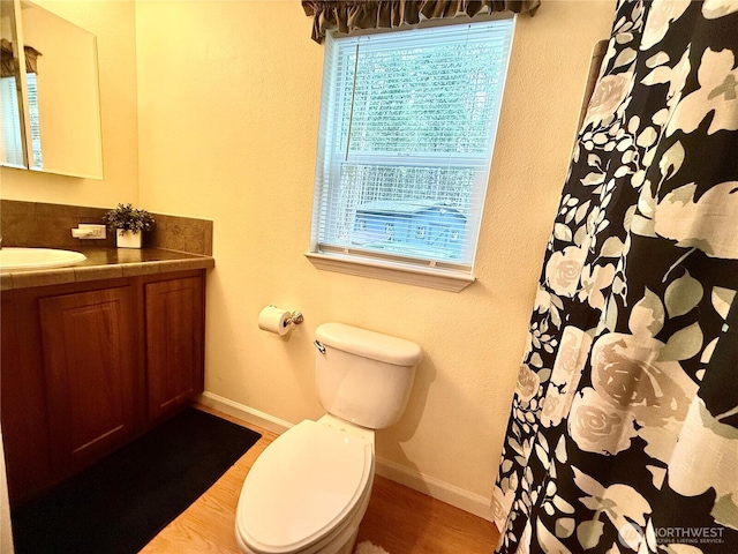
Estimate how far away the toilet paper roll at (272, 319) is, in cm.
134.3
